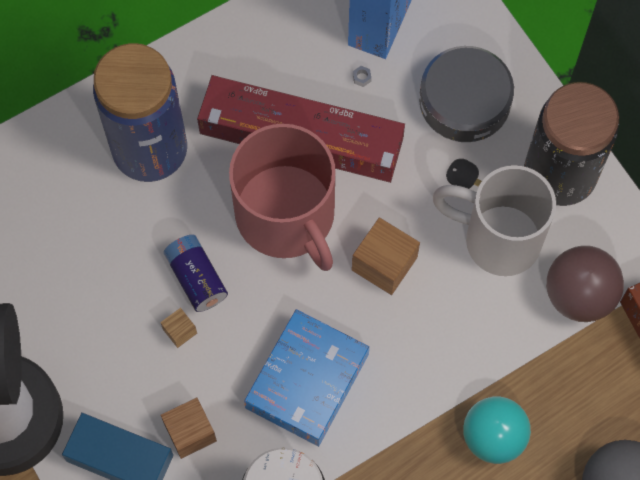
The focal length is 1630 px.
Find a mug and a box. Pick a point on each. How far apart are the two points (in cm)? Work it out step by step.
Mug: at (506, 212), depth ≈ 146.9 cm
Box: at (115, 451), depth ≈ 136.9 cm
Offset across the image ≈ 39.6 cm
Depth offset = 146.9 − 136.9 = 10.0 cm
Total distance = √(offset across the image² + depth offset²) = √(39.6² + 10.0²) = 40.8 cm
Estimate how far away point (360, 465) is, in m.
1.397
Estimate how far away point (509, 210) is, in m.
1.470
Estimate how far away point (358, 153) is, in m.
1.454
